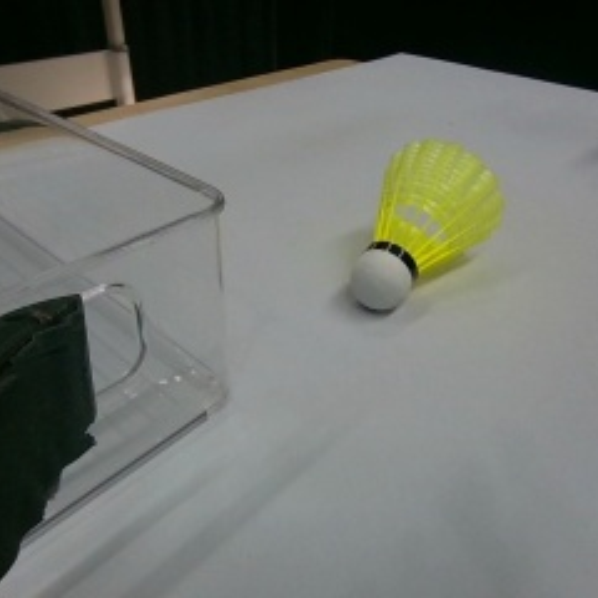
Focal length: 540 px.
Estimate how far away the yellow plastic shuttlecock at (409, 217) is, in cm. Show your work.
Physical size ≈ 4.8 cm
Edge pixels: (384, 183), (444, 263)
Size in pixels = √((444 - 384)² + (263 - 183)²) = 100 px
Distance = focal length × physical size / size in pixels = 540 × 4.8 / 100 = 25.9 cm
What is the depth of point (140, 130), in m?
0.416
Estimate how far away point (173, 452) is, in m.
0.177
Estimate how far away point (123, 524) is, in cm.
15.6
